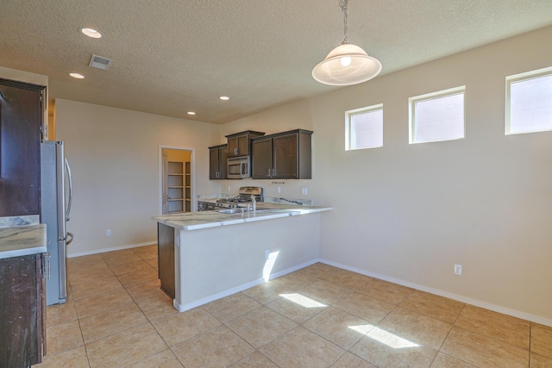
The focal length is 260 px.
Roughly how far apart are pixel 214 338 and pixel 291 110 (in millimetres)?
3713

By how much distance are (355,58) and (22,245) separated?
247 cm

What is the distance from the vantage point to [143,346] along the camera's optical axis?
210cm

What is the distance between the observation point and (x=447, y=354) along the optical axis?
201cm

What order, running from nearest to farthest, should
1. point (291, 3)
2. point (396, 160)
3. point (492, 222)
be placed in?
point (291, 3), point (492, 222), point (396, 160)

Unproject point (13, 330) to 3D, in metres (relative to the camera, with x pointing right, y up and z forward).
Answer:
(-1.53, -0.86, 1.52)

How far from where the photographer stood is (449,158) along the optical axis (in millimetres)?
2936

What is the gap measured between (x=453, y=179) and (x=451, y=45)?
4.62ft

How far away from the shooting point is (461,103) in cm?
292

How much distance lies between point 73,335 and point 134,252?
2.64 meters

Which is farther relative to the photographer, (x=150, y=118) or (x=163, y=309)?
(x=150, y=118)

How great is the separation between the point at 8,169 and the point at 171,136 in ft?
11.3

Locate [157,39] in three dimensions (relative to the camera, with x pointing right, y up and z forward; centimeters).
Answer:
(-114, 140, 251)

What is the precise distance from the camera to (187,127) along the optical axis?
591 cm

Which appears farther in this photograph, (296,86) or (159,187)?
(159,187)

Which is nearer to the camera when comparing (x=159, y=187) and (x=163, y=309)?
(x=163, y=309)

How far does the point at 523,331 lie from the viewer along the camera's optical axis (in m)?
2.31

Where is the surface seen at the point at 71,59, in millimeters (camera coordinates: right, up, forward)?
(-2291, 1389, 2910)

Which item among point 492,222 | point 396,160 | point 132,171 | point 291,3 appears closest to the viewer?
point 291,3

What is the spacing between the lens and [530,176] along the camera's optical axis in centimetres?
247

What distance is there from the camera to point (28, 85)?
235cm

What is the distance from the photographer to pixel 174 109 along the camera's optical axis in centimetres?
507

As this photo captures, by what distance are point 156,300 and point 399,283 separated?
9.72 ft
